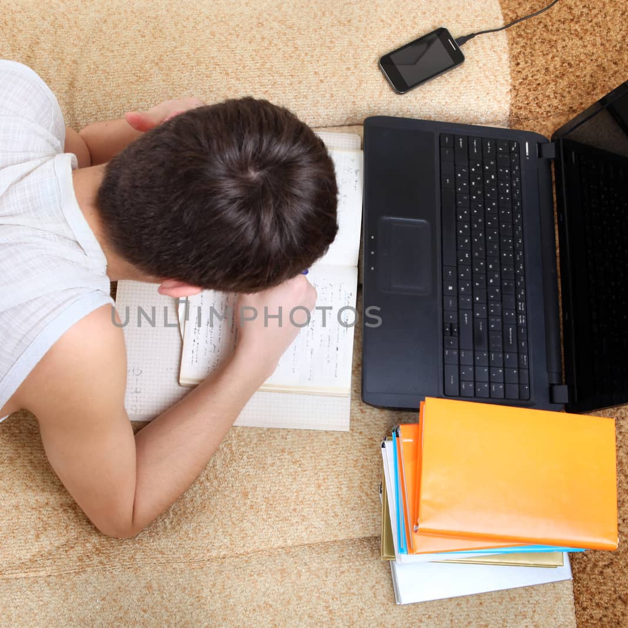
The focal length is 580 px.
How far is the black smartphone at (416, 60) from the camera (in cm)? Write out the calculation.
Edges: (385, 78), (456, 42)
Physical size parallel to the image plane ≈ 12.0 cm
Apparent size = √((456 - 385)² + (78 - 42)²) = 80 px
Distance from the camera = focal length · physical size / apparent size = 580 · 12.0 / 80 = 87.0 cm
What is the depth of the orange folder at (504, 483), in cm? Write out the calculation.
Edges: (417, 466), (617, 482)
Physical size parallel to the image plane ≈ 24.1 cm
Apparent size = √((617 - 417)² + (482 - 466)²) = 201 px
Distance from the camera = focal length · physical size / apparent size = 580 · 24.1 / 201 = 69.5 cm
